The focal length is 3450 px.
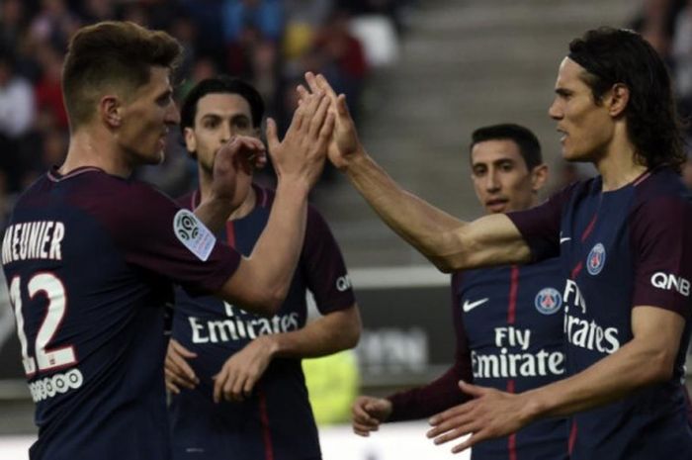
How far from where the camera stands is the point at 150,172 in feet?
109

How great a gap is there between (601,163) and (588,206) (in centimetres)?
23

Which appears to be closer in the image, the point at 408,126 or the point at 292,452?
the point at 292,452

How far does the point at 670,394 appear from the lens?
38.4 feet

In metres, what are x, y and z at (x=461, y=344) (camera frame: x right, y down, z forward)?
(0.50, 0.50, 15.10)

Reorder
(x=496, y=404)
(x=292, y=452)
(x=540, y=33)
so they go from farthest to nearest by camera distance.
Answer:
(x=540, y=33) > (x=292, y=452) > (x=496, y=404)

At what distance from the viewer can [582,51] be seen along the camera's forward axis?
479 inches

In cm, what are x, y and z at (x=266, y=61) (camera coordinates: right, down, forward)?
(-78, -164, 3378)

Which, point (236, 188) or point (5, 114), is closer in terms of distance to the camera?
point (236, 188)

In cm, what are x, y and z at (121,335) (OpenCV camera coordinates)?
(-72, 34, 1113)

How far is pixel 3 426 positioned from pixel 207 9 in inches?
423

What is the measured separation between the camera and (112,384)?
11.1 meters

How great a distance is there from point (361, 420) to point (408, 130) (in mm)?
23342

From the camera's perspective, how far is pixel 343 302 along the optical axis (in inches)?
584

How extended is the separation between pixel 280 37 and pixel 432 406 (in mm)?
21863

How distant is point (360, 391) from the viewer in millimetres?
27359

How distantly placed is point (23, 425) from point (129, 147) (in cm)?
1572

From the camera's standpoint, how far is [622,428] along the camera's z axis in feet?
38.2

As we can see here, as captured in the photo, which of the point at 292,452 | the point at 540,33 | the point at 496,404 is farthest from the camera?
the point at 540,33

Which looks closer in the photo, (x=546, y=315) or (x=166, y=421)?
(x=166, y=421)

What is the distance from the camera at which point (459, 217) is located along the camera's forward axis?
3362 centimetres

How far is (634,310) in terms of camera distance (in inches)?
448

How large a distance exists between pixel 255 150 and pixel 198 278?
1119 mm
